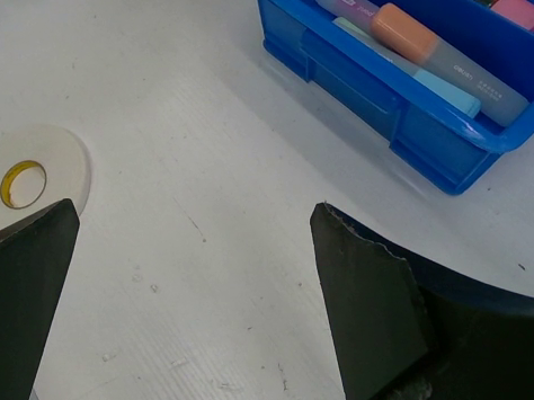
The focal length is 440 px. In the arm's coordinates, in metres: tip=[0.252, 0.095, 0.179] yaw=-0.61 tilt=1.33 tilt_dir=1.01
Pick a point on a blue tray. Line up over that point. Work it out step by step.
Blue tray: pixel (392, 107)
Spot straight below the gripper: (248, 291)
Gap right in the image ≈ 0.096 m
Gap up in the image ≈ 0.094 m
Image right, in the arm's axes = (cos(yaw), sin(yaw)) = (cos(-0.61), sin(-0.61)) = (0.820, -0.573)
Image up, in the arm's axes = (-sin(yaw), cos(yaw)) = (0.573, 0.820)
Move = gap right · image right + gap up · image up = 0.096 · (0.820, -0.573) + 0.094 · (0.573, 0.820) = (0.133, 0.022) m
Goal = tip + move = (0.252, 0.095) + (0.133, 0.022) = (0.385, 0.117) m
Distance to move = √(0.133² + 0.022²) = 0.135 m
Lined up to begin with (within 0.02 m)? 0.135 ≥ 0.02, so no
